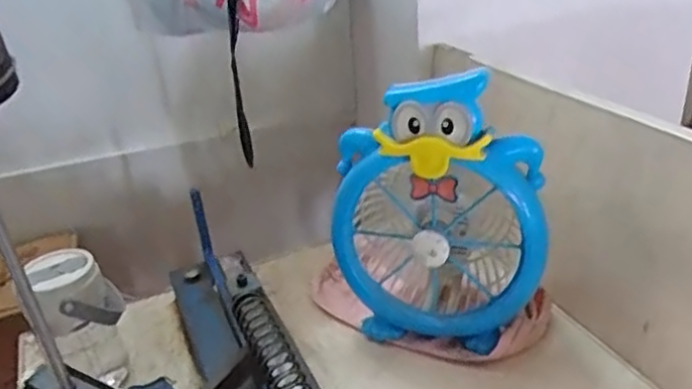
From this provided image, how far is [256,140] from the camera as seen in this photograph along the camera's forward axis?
4.154ft

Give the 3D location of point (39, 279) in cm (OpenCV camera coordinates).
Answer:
(-32.3, 8.9, 68.0)

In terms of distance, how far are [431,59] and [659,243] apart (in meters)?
0.42

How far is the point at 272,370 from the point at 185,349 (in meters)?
0.32

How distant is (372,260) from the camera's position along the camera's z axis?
2.650 feet

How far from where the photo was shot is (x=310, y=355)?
753 millimetres

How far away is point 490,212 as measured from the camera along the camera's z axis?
793 mm

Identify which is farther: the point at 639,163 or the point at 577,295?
the point at 577,295

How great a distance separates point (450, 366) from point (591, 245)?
0.664 feet

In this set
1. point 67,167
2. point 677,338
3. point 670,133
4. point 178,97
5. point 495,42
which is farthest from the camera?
point 67,167

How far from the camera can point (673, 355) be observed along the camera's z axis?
638 millimetres

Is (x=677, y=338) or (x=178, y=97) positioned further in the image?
(x=178, y=97)

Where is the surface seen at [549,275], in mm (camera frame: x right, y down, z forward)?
(242, 96, 768)

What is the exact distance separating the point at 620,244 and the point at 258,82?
716mm

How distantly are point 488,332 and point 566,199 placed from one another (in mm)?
173

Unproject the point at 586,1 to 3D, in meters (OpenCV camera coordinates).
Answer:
(0.326, -0.261, 0.875)

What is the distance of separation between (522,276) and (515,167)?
0.12 m

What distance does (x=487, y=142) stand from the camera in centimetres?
62.7

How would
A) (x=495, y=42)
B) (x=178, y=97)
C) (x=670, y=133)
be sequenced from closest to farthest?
(x=670, y=133)
(x=495, y=42)
(x=178, y=97)

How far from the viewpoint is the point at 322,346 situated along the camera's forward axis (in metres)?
0.77

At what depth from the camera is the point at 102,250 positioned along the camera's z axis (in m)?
1.11

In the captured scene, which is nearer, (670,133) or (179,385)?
(670,133)

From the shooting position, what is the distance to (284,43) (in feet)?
3.71
